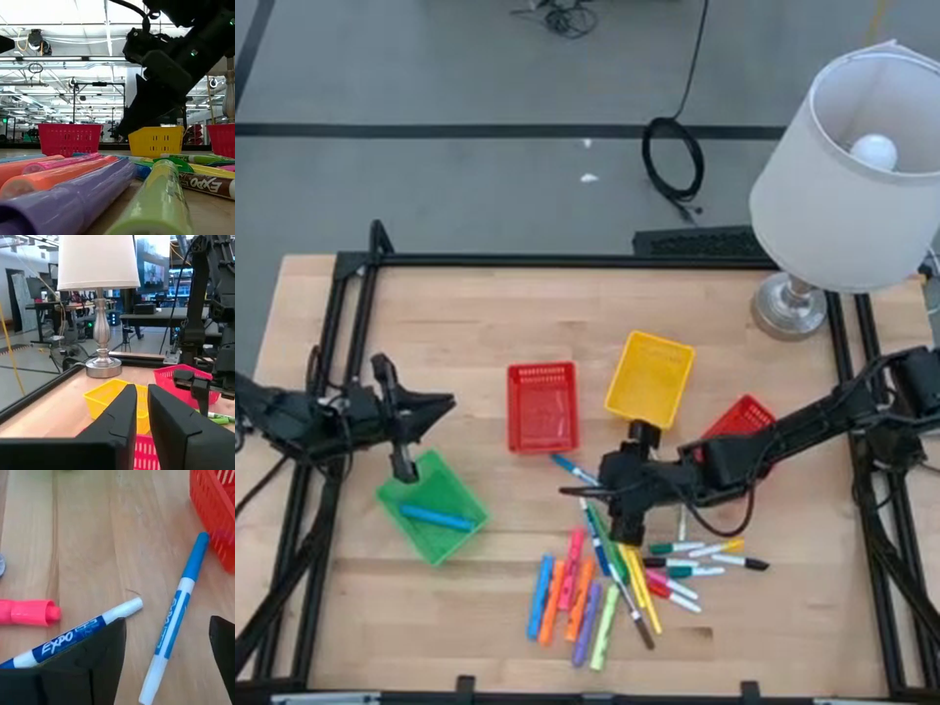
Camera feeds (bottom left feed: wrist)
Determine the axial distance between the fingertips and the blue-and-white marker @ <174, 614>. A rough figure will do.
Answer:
approximately 3 centimetres
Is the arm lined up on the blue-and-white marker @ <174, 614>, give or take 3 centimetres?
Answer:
yes
